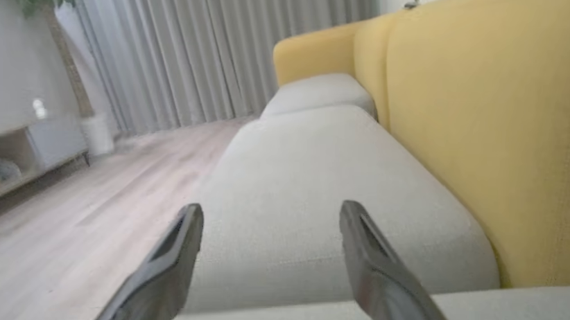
Distance between the point at (569, 67) and the point at (217, 242) please
(Unit: meters)
0.53 m or so.
Distance between the point at (32, 61) and the point at (188, 81) please
(Unit: meters)
1.40 m or so.
Distance between the point at (123, 23) and the point at (472, 76) please
(Unit: meters)
3.76 m or so.
Judging by depth only, is the point at (569, 67) nearer to the viewer than the point at (472, 76)? Answer yes or no.
Yes
Guess how far the point at (32, 61) is from the lens. (Unit: meters)
Somewhere near 2.82 m.
Need the closer of the point at (217, 242) and the point at (123, 23) to the camera.
The point at (217, 242) is nearer the lens.
